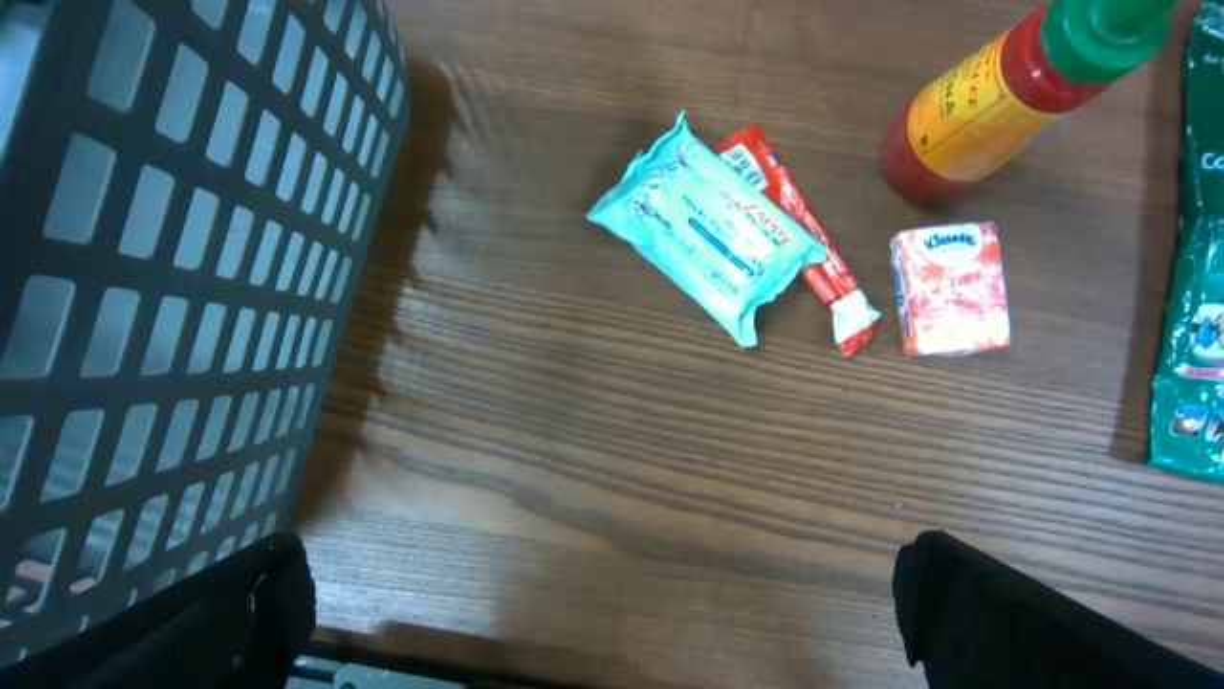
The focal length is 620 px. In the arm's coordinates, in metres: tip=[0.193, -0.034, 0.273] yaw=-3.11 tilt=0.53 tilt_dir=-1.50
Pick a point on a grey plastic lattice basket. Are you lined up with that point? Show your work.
Grey plastic lattice basket: pixel (205, 113)
Spot straight below the gripper: (620, 433)
Gap right in the image ≈ -0.129 m
Gap up in the image ≈ 0.110 m
Image right, in the arm's axes = (cos(yaw), sin(yaw)) = (cos(-3.11), sin(-3.11)) = (-1.000, -0.032)
Image up, in the arm's axes = (-sin(yaw), cos(yaw)) = (0.032, -1.000)
Move = gap right × image right + gap up × image up = -0.129 × (-1.000, -0.032) + 0.110 × (0.032, -1.000) = (0.133, -0.106) m
Goal = tip + move = (0.193, -0.034) + (0.133, -0.106) = (0.326, -0.140) m
Length of the move = √(0.133² + (-0.106)²) = 0.170 m
Lined up (within 0.02 m)? 0.170 ≥ 0.02, so no
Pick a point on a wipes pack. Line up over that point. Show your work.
Wipes pack: pixel (681, 209)
Spot straight below the gripper: (620, 433)
Gap right in the image ≈ 0.034 m
Gap up in the image ≈ 0.131 m
Image right, in the arm's axes = (cos(yaw), sin(yaw)) = (cos(-3.11), sin(-3.11)) = (-1.000, -0.032)
Image up, in the arm's axes = (-sin(yaw), cos(yaw)) = (0.032, -1.000)
Move = gap right × image right + gap up × image up = 0.034 × (-1.000, -0.032) + 0.131 × (0.032, -1.000) = (-0.030, -0.132) m
Goal = tip + move = (0.193, -0.034) + (-0.030, -0.132) = (0.163, -0.166) m
Length of the move = √((-0.030)² + (-0.132)²) = 0.135 m
Lined up to begin with (within 0.02 m)? 0.135 ≥ 0.02, so no
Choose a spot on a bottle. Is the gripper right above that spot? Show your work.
Bottle: pixel (1081, 41)
Spot straight below the gripper: (620, 433)
Gap right in the image ≈ 0.175 m
Gap up in the image ≈ 0.162 m
Image right, in the arm's axes = (cos(yaw), sin(yaw)) = (cos(-3.11), sin(-3.11)) = (-1.000, -0.032)
Image up, in the arm's axes = (-sin(yaw), cos(yaw)) = (0.032, -1.000)
Move = gap right × image right + gap up × image up = 0.175 × (-1.000, -0.032) + 0.162 × (0.032, -1.000) = (-0.170, -0.168) m
Goal = tip + move = (0.193, -0.034) + (-0.170, -0.168) = (0.023, -0.202) m
Length of the move = √((-0.170)² + (-0.168)²) = 0.239 m
Lined up (within 0.02 m)? 0.239 ≥ 0.02, so no
